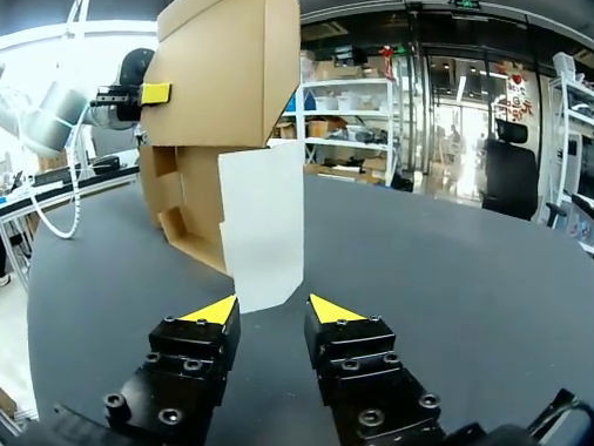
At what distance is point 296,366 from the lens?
0.148 meters

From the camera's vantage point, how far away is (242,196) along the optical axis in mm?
162

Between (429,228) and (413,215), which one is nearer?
(429,228)

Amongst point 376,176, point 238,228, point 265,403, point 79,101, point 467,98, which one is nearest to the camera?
point 265,403

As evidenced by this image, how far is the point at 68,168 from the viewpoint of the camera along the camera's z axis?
0.899m

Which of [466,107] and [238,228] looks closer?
[238,228]

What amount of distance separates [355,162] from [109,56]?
352.0 centimetres

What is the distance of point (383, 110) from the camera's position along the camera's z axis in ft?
8.003

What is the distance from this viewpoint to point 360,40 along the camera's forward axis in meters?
3.238

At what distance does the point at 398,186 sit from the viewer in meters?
2.512

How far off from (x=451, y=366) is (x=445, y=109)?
4786 mm

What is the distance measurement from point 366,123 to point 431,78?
7.444 feet

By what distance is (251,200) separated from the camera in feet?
0.549

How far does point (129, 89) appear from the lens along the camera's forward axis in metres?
0.235

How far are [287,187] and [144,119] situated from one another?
233mm

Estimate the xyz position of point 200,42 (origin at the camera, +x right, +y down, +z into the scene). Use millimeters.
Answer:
(-87, -169, 173)

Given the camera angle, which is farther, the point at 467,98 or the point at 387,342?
the point at 467,98

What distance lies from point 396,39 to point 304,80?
76.61 inches

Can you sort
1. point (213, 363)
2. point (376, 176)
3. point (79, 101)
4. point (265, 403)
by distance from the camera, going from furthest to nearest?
point (376, 176), point (79, 101), point (265, 403), point (213, 363)

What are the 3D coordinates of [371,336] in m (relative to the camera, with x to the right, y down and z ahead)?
(0.027, 0.040, 0.079)

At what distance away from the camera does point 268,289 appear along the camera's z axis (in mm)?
202

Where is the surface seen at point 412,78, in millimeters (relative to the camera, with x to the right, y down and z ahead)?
(1305, -1547, 2151)

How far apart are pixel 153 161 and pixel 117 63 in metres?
3.397
